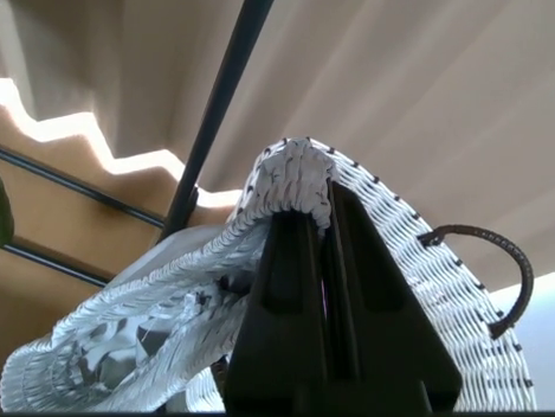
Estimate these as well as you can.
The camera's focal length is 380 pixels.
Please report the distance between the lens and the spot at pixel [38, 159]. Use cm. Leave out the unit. 77.3
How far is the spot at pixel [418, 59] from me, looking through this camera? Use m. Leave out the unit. 0.525
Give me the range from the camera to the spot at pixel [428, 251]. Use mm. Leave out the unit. 499
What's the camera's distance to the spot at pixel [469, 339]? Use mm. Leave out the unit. 491
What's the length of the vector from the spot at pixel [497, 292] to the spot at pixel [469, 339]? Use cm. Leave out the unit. 57.2
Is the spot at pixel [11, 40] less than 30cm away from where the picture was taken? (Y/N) N
